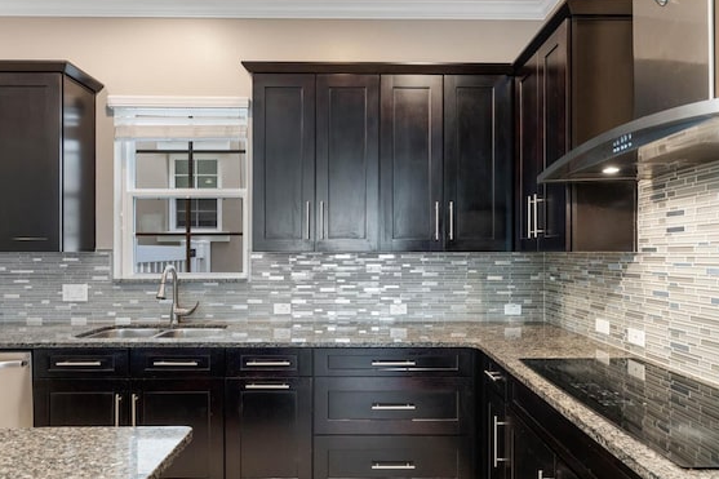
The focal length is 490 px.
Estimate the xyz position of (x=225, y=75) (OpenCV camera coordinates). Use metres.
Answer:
(-0.88, -1.07, 3.24)

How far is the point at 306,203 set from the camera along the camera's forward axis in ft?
9.60

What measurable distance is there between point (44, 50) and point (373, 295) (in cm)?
267

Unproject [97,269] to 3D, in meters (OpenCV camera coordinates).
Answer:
(-1.71, 0.19, 3.21)

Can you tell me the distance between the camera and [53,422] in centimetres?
255

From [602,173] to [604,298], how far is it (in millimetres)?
848

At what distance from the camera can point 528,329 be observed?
2.94m

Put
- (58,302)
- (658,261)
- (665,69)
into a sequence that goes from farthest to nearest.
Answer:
(58,302), (658,261), (665,69)

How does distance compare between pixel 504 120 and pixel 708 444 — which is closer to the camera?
pixel 708 444

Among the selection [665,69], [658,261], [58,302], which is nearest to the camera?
[665,69]

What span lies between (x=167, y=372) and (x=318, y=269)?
3.62 ft

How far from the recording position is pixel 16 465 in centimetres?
106

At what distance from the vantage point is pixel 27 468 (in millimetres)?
1048

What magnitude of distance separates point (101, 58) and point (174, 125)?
0.65 m

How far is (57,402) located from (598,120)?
2965 millimetres

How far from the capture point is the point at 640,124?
1.26m

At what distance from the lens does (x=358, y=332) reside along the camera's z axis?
282 centimetres

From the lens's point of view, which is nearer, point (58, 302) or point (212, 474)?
point (212, 474)

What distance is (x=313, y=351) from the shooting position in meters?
2.58

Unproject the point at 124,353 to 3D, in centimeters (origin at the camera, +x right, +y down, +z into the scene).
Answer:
(-123, 60, 257)

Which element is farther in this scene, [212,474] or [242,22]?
[242,22]

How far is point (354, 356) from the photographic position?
2.59 meters

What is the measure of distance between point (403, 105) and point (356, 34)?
693mm
